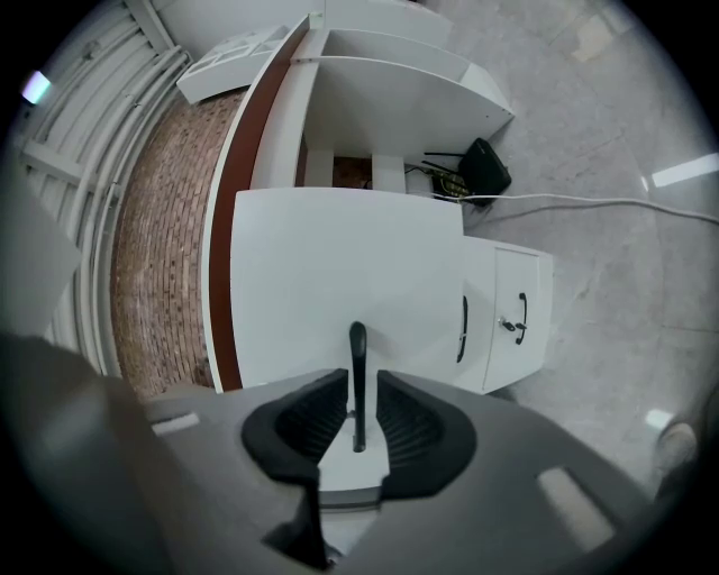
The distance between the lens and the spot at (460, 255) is 0.115 meters.
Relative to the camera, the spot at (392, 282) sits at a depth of 0.111 meters.
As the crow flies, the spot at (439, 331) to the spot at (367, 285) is 0.065 meters.
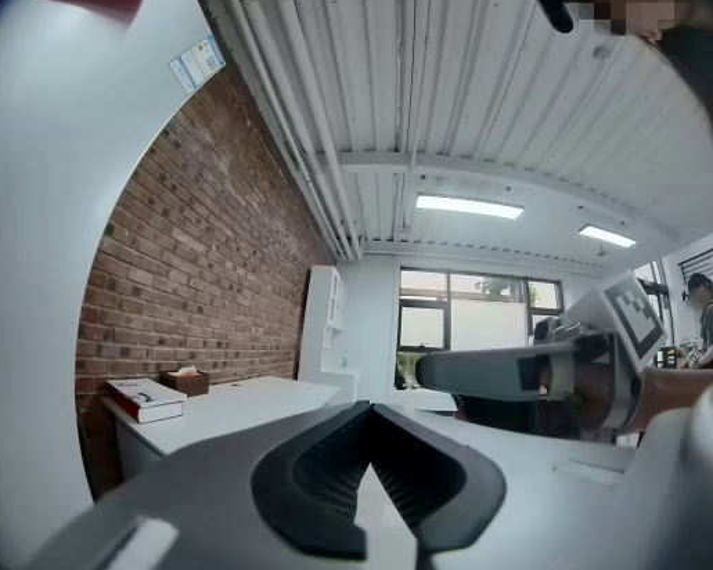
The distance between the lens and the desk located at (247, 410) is 0.743 meters.
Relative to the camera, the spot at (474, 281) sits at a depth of 3.647 meters.
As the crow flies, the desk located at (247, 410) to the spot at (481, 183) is 2.950 meters.
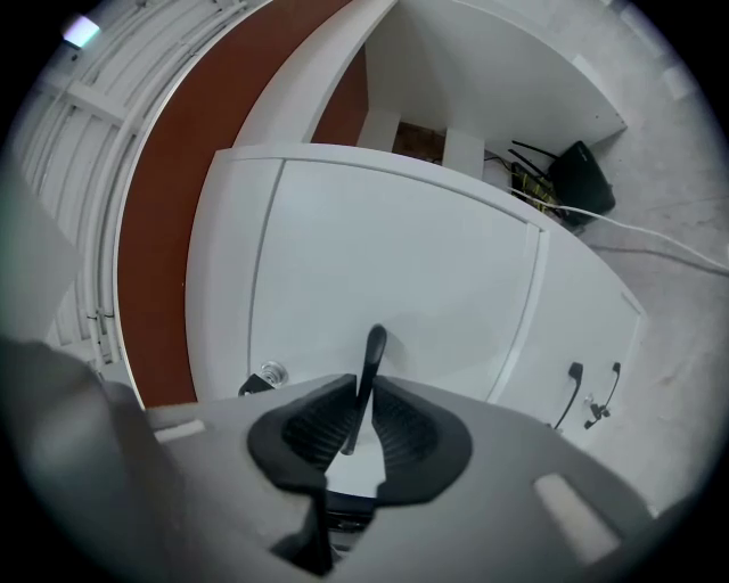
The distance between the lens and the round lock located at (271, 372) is 0.105 meters.
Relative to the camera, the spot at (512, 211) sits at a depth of 0.084 meters.
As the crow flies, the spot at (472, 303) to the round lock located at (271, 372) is 0.140 meters.
